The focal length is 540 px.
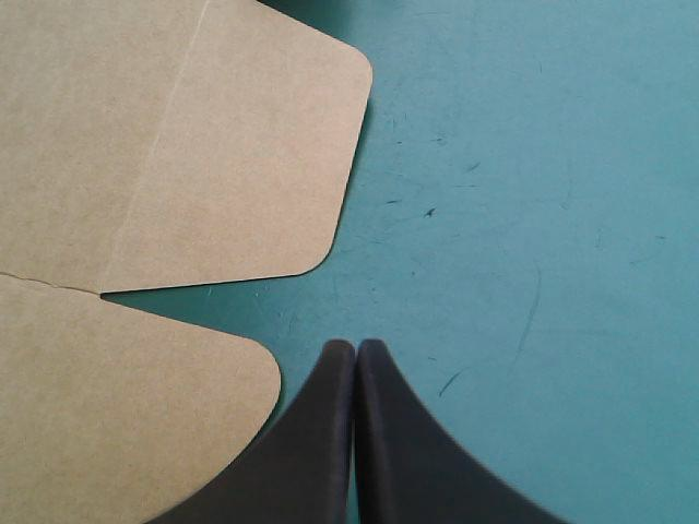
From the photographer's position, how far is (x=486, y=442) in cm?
21.0

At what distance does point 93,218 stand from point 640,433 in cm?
25.2

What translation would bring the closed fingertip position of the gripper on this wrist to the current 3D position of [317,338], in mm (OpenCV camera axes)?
(-15, 12, 108)

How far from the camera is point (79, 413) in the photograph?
22.2cm

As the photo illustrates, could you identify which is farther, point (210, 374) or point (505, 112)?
point (505, 112)

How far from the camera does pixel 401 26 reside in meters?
0.301

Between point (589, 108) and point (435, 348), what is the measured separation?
147 mm

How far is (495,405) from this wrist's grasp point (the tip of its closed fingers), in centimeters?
11.5

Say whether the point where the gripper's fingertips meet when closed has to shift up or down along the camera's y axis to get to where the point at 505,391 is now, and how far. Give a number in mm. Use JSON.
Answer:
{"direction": "down", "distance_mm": 30}

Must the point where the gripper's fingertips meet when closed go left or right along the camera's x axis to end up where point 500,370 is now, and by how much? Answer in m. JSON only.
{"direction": "right", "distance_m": 0.061}

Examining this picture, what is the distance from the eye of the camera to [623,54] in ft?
0.935

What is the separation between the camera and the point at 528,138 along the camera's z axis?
26.7 centimetres

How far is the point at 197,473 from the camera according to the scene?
211 millimetres

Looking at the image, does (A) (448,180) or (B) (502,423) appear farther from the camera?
(A) (448,180)

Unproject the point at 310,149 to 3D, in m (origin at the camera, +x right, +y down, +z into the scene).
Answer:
(-0.019, -0.044, 0.268)

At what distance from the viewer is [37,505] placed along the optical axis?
8.22 inches

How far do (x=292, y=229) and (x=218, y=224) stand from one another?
0.035 m

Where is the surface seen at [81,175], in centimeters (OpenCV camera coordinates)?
(-13.1, -3.0, 26.8)

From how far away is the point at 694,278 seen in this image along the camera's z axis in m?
0.232

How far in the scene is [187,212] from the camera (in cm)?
25.7

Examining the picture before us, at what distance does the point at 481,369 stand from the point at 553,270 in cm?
5.6

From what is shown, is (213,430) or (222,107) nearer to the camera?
(213,430)

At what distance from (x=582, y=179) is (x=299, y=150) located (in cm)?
13.6

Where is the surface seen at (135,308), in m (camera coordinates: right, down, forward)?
(-0.094, 0.032, 0.241)

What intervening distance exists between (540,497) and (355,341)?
0.295 feet
